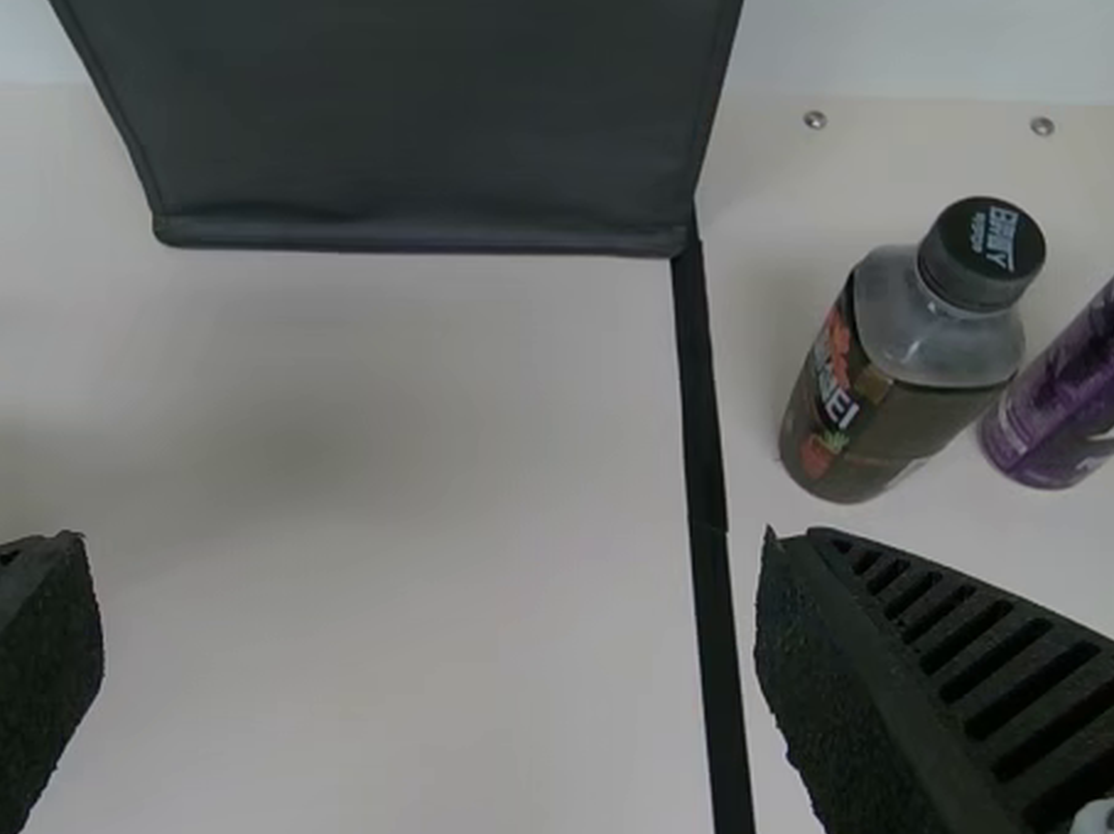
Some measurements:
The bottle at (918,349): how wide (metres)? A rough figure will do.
0.07 m
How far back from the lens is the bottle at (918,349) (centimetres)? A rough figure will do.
37 cm
